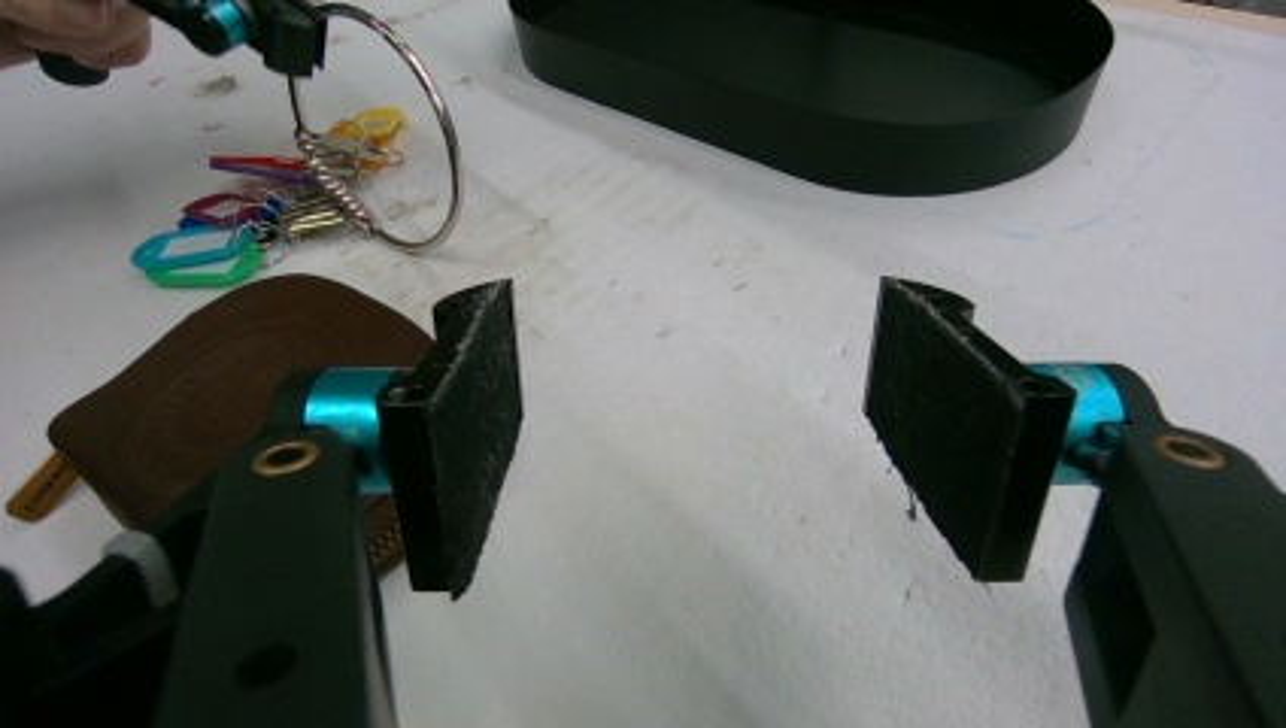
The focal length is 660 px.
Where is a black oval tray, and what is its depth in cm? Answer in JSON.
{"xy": [917, 98], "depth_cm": 28.9}
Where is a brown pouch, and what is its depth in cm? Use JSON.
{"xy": [159, 426], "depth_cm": 17.3}
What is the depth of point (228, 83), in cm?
38.8
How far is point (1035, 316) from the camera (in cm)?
19.9
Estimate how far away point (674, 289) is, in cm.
22.6
